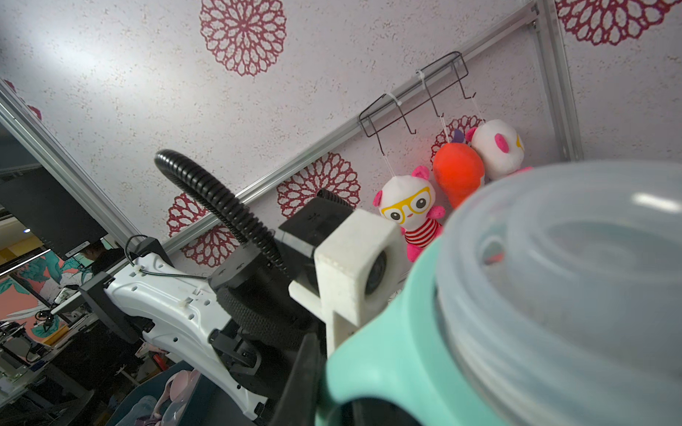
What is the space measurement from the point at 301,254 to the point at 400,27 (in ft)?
1.894

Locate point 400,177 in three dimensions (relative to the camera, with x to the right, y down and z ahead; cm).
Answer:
(12.8, -7.2, 53.5)

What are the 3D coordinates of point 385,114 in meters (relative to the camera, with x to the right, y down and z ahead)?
(0.098, -0.202, 0.544)

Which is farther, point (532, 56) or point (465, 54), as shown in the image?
point (532, 56)

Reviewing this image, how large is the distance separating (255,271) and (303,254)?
0.269ft

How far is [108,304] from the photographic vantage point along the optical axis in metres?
0.305

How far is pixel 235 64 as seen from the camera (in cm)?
49.6

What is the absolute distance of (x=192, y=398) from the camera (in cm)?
57.7

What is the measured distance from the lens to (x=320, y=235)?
9.3 centimetres

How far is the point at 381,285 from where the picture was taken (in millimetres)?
88

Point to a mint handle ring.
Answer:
[389, 361]

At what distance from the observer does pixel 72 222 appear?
0.611m

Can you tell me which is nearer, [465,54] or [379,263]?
[379,263]

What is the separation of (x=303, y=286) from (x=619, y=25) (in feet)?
2.296

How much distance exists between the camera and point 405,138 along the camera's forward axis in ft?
1.930

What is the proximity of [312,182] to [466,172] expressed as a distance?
1.107ft

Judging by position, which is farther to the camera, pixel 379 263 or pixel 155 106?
pixel 155 106

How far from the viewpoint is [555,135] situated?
0.635 meters
